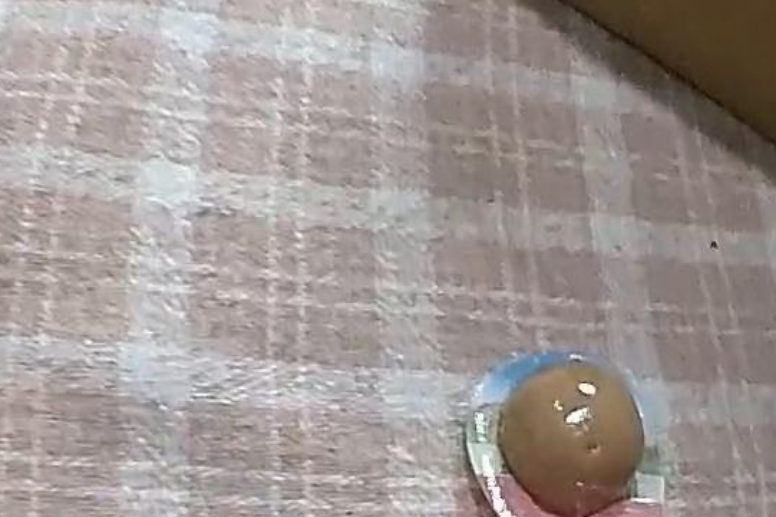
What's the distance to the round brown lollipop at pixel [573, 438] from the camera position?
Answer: about 6 inches
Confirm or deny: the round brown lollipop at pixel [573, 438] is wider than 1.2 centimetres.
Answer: yep
